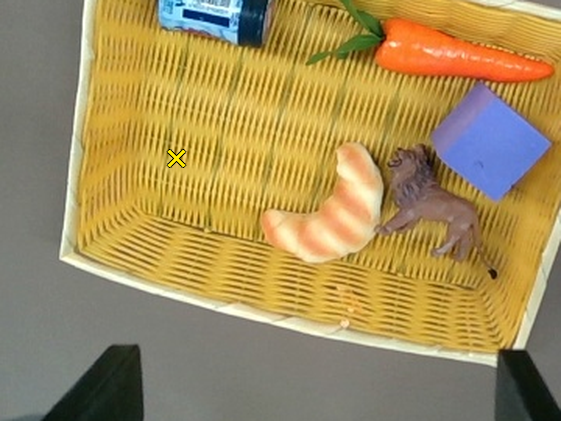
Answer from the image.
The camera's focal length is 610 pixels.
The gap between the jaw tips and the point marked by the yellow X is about 39.5 cm.
